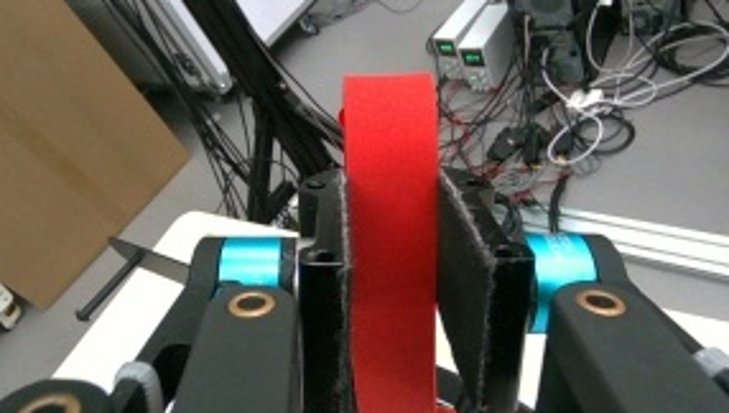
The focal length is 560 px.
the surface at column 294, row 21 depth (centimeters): 225
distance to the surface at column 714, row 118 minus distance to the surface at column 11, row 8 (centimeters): -29
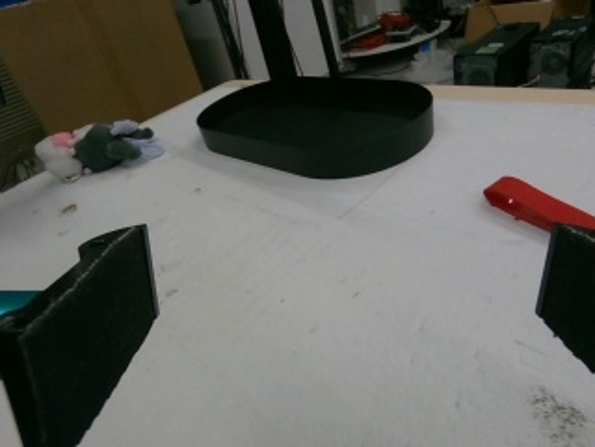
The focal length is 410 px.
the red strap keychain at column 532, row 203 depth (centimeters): 23
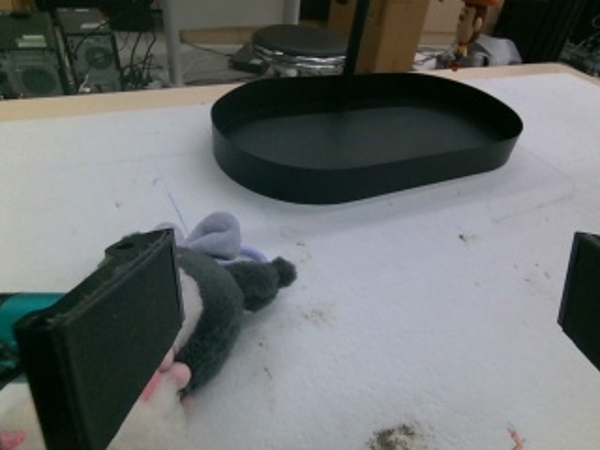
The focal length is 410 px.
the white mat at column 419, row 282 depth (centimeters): 24
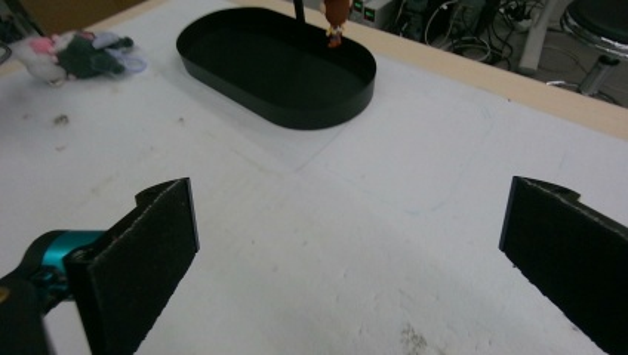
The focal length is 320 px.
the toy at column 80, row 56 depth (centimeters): 42
